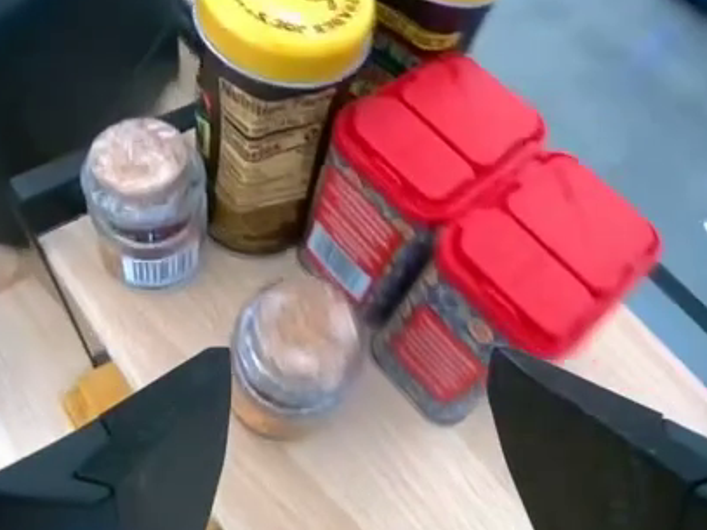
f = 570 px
<question>Can you estimate how wide the red-lidded tin seen at <436, 141> actually is, in centimetres? Answer in a sentence.</question>
<answer>The estimated width of the red-lidded tin seen at <436, 141> is 4.7 cm.</answer>
<question>Set the gripper width for the cork-topped jar seen at <143, 176>: how wide is it, in centimetres? Answer in a sentence.</question>
<answer>The true width of the cork-topped jar seen at <143, 176> is 3.7 cm.</answer>
<question>Let me know the length of the cork-topped jar seen at <143, 176>. Answer in centimetres. Answer in a sentence.</question>
<answer>The span of the cork-topped jar seen at <143, 176> along its longest direction is 6.1 cm.</answer>
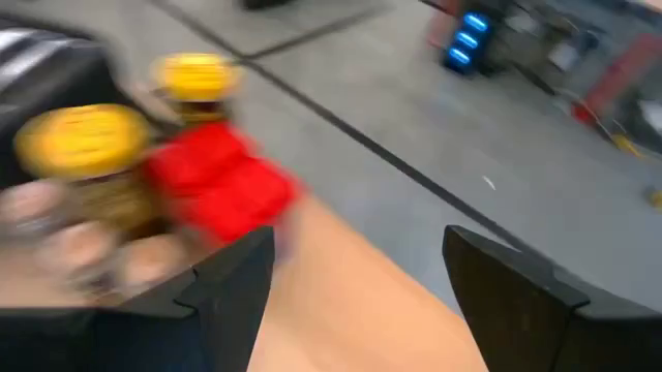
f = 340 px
<question>Can you estimate how wide the jar seen at <197, 76> actually is, in centimetres? Answer in a sentence.</question>
<answer>The estimated width of the jar seen at <197, 76> is 5.0 cm.</answer>
